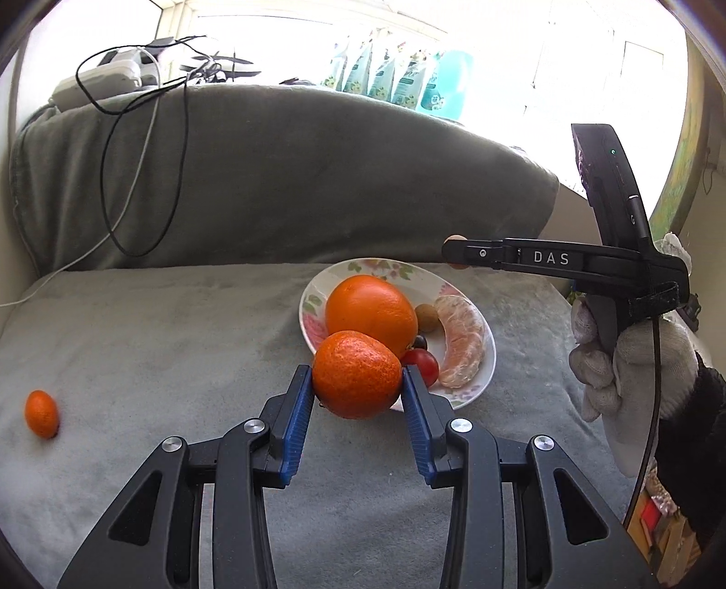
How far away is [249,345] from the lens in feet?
0.712

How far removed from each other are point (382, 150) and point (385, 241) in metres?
0.124

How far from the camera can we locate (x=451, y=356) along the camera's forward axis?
222mm

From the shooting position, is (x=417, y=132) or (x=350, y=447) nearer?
(x=350, y=447)

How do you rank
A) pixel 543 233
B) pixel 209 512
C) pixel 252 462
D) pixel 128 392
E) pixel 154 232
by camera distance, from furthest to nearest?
pixel 543 233
pixel 154 232
pixel 128 392
pixel 209 512
pixel 252 462

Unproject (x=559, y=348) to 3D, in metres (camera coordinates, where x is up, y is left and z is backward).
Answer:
(-0.071, -0.266, -0.309)

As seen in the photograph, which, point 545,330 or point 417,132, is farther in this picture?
point 545,330

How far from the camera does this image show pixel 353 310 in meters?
0.197

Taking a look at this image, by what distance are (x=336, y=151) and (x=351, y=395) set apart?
0.255 m

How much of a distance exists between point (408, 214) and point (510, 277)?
0.213 m

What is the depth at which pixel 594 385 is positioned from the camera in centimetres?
13.4

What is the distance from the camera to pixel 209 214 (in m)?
0.264

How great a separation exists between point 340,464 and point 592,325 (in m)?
0.189

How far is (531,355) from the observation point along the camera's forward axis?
0.286m

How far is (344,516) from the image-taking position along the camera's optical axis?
132 mm

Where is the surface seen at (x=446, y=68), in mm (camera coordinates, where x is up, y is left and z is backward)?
(557, -206, -504)

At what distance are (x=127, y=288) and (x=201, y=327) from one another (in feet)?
0.363

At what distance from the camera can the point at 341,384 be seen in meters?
0.102

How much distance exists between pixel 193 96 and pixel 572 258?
31.9cm

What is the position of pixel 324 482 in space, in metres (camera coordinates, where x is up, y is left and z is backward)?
(-0.118, 0.024, -0.149)

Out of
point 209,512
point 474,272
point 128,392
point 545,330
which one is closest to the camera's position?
point 209,512

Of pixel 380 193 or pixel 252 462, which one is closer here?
pixel 252 462

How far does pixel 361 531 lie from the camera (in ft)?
0.411
